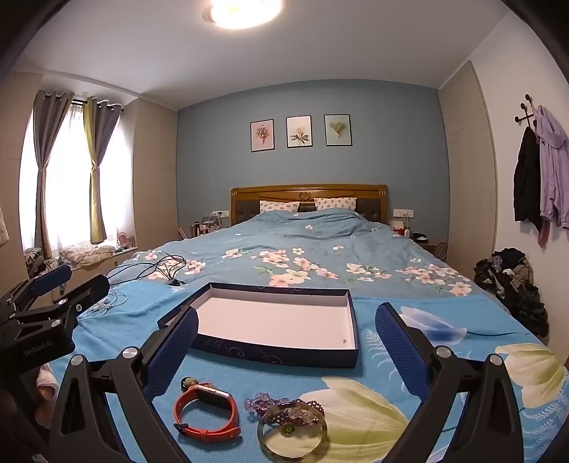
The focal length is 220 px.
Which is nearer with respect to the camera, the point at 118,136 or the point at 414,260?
the point at 414,260

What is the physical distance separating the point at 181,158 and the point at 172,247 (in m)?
2.05

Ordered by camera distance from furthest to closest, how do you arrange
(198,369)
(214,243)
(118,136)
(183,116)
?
(183,116) > (118,136) > (214,243) > (198,369)

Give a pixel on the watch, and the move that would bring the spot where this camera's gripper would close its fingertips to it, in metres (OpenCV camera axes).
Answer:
[205,412], offset (-0.085, 0.138, 0.040)

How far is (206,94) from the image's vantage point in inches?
88.94

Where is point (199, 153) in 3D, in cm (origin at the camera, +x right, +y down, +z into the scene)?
(-116.9, -126.4, 262.2)

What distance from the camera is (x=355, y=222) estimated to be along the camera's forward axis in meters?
1.88

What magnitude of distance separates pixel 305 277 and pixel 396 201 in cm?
200.6

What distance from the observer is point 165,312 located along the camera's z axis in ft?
1.23

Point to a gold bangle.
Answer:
(292, 435)

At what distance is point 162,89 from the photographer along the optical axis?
182.0 centimetres

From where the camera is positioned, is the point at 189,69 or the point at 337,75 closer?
the point at 189,69

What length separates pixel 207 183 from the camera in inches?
105.67

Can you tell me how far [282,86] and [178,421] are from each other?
298.9 cm

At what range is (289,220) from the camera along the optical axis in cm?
205.9

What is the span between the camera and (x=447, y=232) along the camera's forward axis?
2.12 meters

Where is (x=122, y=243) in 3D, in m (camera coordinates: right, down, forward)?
(-1.961, -0.044, 2.088)

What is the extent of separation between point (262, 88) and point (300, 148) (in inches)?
39.48

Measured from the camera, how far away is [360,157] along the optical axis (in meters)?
2.21

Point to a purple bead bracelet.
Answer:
(286, 412)
